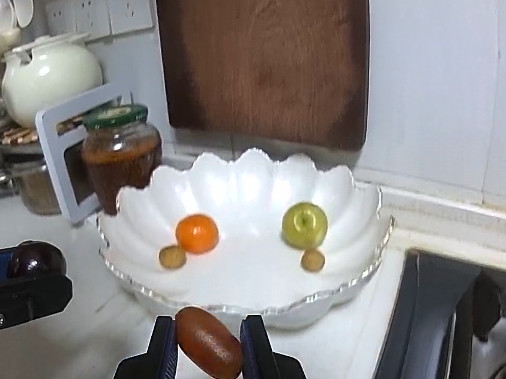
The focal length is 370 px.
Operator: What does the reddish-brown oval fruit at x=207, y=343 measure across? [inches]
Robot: 0.6 inches.
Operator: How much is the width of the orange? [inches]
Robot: 1.8 inches.
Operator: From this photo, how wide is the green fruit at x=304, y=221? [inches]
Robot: 1.8 inches.
